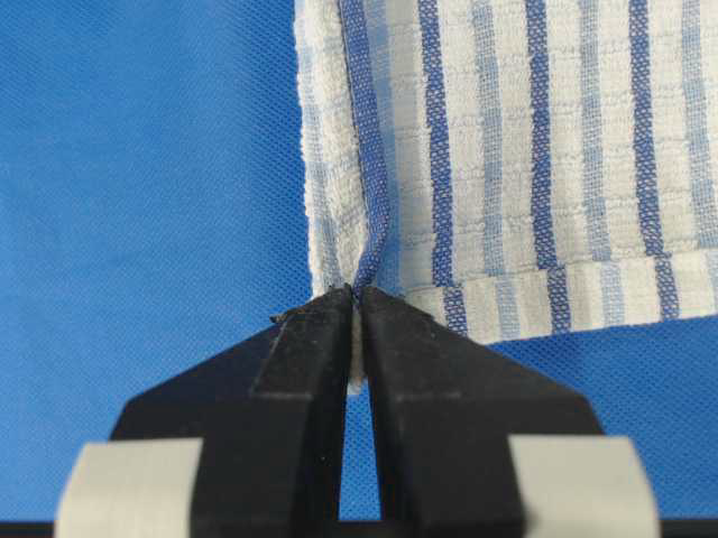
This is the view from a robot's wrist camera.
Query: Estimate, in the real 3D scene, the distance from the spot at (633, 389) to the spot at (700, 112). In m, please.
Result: Approximately 0.070 metres.
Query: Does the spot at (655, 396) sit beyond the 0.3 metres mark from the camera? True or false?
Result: false
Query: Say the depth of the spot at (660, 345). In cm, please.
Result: It's 18.4 centimetres away.
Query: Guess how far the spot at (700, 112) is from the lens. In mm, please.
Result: It's about 179 millimetres away.
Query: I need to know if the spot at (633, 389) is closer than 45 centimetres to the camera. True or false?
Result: true
